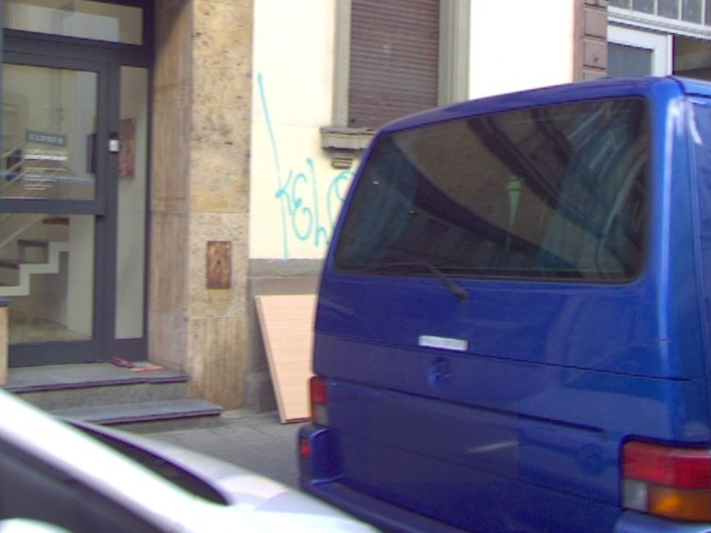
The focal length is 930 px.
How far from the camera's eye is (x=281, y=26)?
260 inches

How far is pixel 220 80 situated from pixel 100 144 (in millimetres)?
963

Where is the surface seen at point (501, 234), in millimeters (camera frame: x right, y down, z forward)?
(459, -105, 3150)

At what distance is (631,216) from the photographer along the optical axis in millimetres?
2782

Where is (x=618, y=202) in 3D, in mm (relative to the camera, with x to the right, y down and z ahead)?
(717, -178, 2750)

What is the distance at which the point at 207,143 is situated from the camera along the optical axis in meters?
6.24

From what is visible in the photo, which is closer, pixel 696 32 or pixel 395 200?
pixel 395 200

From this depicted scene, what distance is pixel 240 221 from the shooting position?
6415mm

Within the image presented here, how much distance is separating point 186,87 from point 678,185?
401 cm

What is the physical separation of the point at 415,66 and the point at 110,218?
2782mm

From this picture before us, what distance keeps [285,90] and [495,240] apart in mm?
3767

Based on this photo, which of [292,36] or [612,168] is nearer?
[612,168]

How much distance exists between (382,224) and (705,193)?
112cm

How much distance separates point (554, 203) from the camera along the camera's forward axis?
2.96m

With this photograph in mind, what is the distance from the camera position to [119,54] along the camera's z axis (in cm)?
645

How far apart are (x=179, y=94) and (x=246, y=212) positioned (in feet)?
3.07

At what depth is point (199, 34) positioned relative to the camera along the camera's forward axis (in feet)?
20.2

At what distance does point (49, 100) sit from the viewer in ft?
29.2

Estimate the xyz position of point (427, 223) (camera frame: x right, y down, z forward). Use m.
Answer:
(0.24, -0.15, 3.39)

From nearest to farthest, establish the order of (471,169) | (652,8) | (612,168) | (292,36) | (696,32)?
(612,168) → (471,169) → (292,36) → (696,32) → (652,8)

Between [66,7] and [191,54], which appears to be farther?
[66,7]

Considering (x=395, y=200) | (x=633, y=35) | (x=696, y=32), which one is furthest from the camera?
(x=696, y=32)

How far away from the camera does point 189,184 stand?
6173 mm
